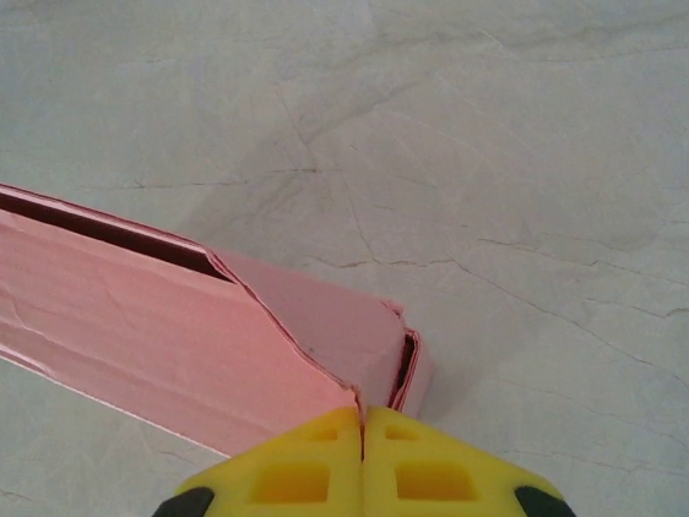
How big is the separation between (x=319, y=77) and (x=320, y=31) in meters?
0.03

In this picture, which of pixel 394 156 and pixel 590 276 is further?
pixel 394 156

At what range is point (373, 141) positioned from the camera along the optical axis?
0.24m

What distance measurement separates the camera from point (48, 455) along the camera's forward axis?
23.2cm

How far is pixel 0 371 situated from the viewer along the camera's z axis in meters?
0.25

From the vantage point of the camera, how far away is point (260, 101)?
0.857 feet

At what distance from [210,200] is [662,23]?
241mm

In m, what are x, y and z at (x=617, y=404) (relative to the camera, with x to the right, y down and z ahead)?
(0.109, 0.059, 0.190)

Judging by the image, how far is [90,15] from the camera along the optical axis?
30.3cm

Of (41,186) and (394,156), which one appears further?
(41,186)

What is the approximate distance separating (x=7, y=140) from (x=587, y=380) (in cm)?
33.8

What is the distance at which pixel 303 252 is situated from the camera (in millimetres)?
233

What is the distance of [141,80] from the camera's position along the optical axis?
28.1 cm

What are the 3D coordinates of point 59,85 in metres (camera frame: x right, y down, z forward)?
(-0.173, -0.105, 0.293)

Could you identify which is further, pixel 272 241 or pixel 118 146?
pixel 118 146

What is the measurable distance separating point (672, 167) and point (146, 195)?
0.26m

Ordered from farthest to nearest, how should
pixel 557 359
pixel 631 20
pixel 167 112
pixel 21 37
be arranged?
pixel 21 37, pixel 167 112, pixel 631 20, pixel 557 359

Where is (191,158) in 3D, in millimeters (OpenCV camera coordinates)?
(-82, -54, 260)

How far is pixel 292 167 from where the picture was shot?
0.809ft

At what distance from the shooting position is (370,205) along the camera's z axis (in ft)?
0.76

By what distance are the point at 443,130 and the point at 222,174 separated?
0.379ft

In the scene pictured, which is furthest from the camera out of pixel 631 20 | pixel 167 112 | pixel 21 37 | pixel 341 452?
pixel 21 37

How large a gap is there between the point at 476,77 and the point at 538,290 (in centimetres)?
11.2
